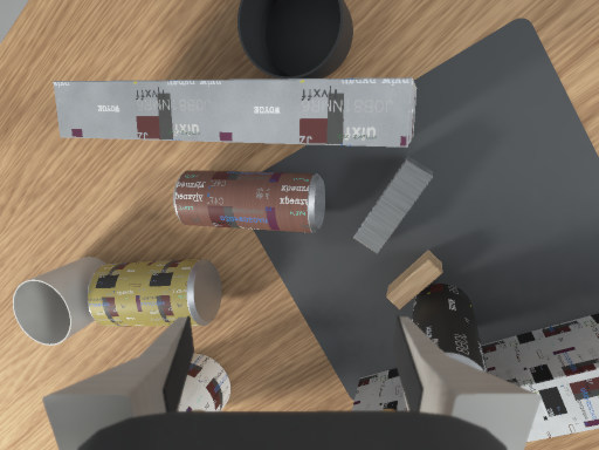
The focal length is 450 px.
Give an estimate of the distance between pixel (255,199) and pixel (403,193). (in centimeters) approx. 12.5cm
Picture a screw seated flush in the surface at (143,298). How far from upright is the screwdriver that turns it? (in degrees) approx. 13 degrees
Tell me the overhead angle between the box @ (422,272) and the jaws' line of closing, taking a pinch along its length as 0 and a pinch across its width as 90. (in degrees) approx. 49 degrees
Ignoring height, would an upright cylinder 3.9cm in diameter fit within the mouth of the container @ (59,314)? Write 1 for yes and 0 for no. 1
